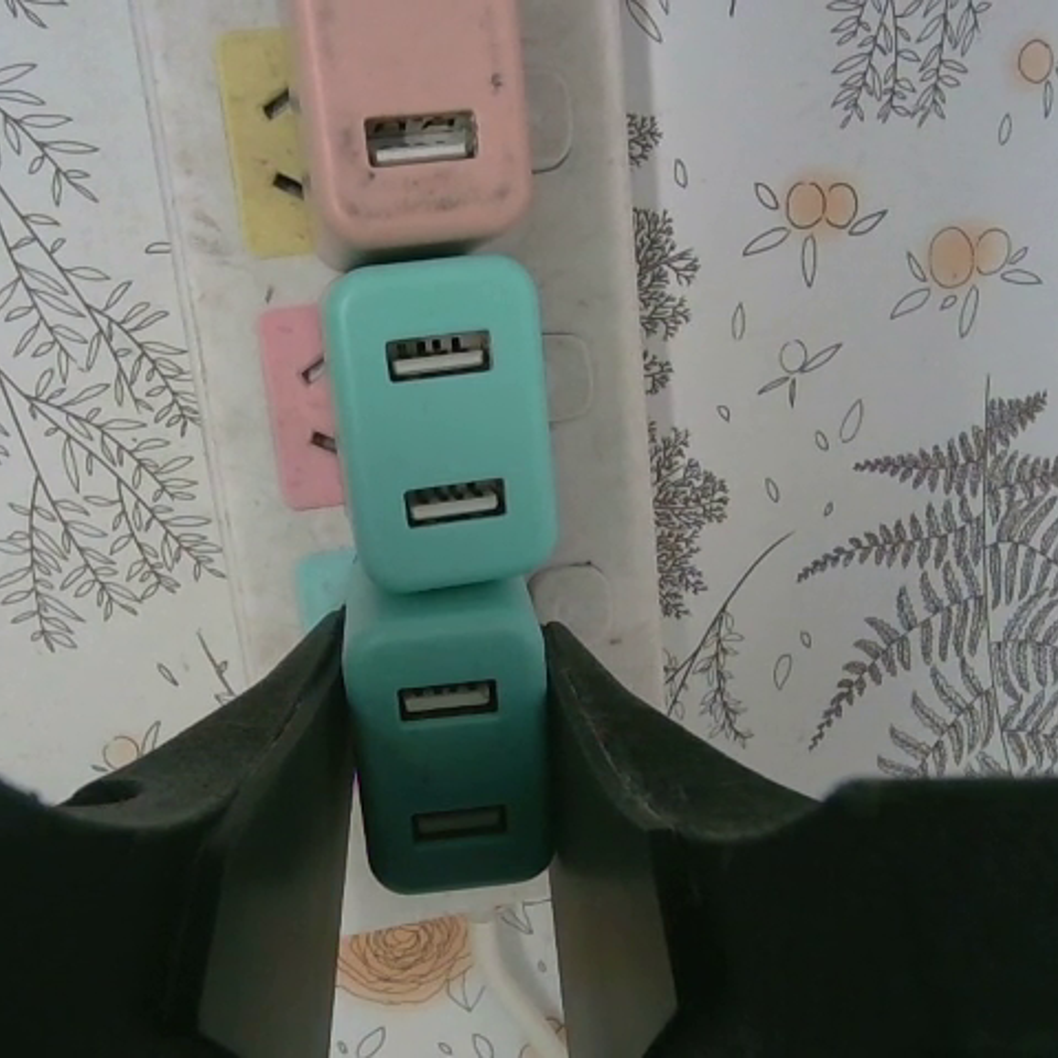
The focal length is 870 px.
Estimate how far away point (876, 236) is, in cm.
18.6
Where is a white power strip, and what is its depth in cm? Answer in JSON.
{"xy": [594, 585], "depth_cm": 16.3}
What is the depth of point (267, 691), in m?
0.107
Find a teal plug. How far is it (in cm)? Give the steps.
Location: (433, 340)
Edges: (425, 260), (460, 582)
Size in pixels = √((460 − 425)² + (582 − 260)²) = 324 px
Actual size ≈ 4.0 cm
Distance from the camera = focal length × actual size ÷ size in pixels = 870 × 4.0 ÷ 324 = 10.7 cm
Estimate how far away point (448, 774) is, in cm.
11.5
